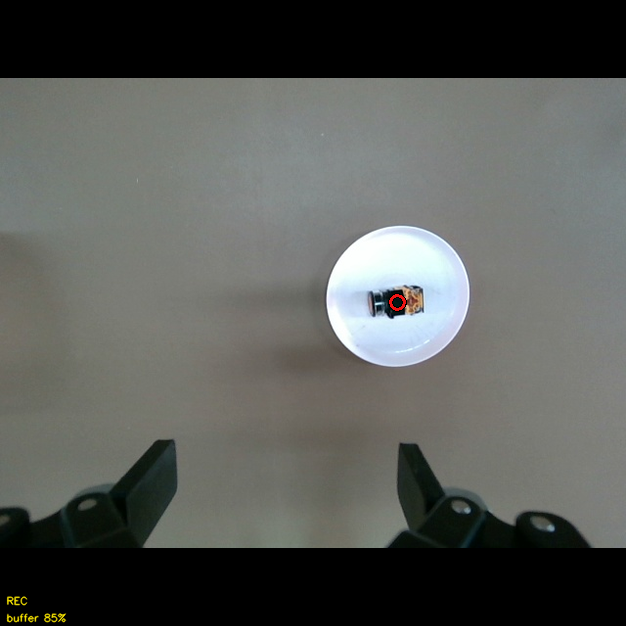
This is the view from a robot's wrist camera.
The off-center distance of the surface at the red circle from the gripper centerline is 12 centimeters right.
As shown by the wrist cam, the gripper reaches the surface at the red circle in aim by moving up.
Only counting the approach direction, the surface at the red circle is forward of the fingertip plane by 32 centimeters.
